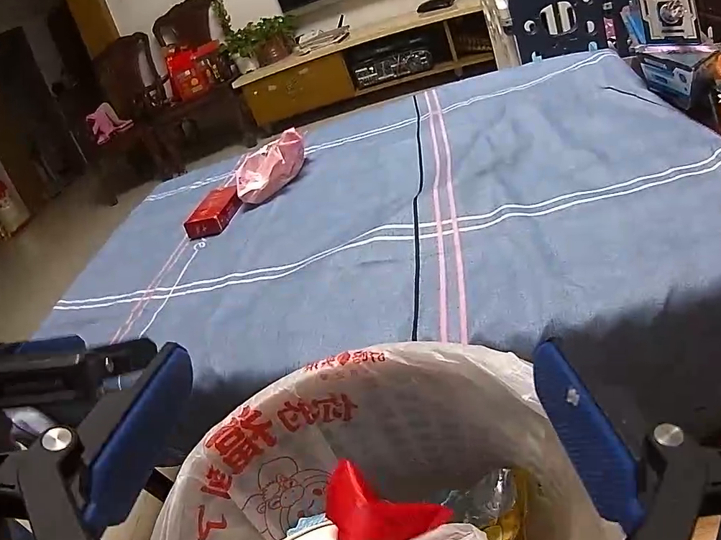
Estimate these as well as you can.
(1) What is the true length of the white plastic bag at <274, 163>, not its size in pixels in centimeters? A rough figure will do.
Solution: The estimated length of the white plastic bag at <274, 163> is 11 centimeters.
